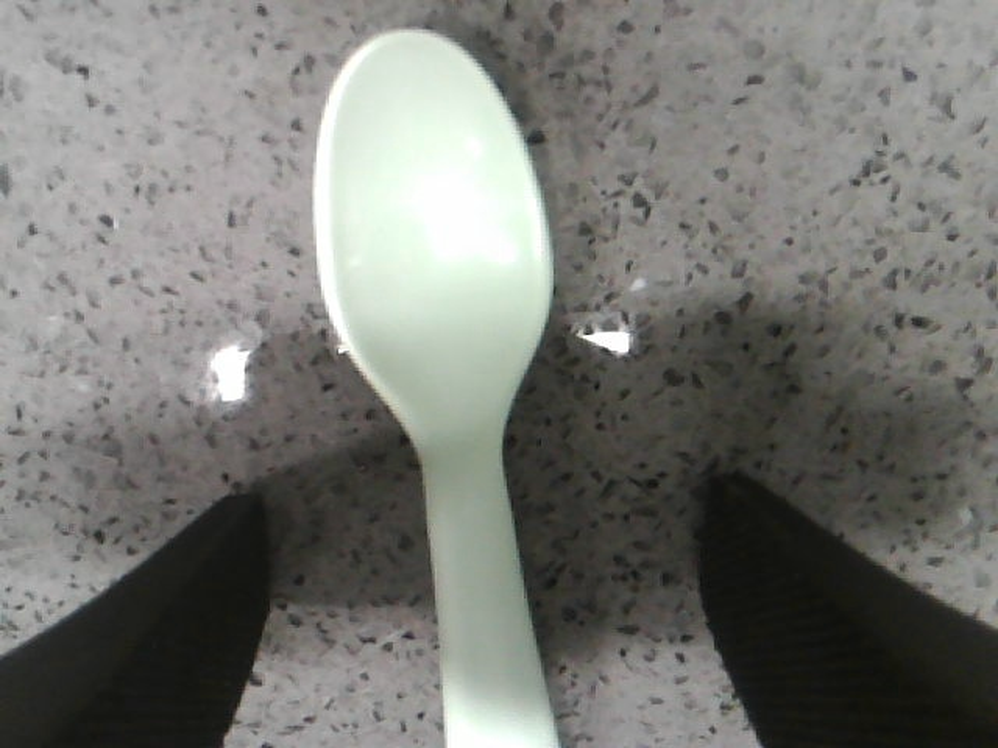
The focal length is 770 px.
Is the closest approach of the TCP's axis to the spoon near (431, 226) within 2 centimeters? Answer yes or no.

no

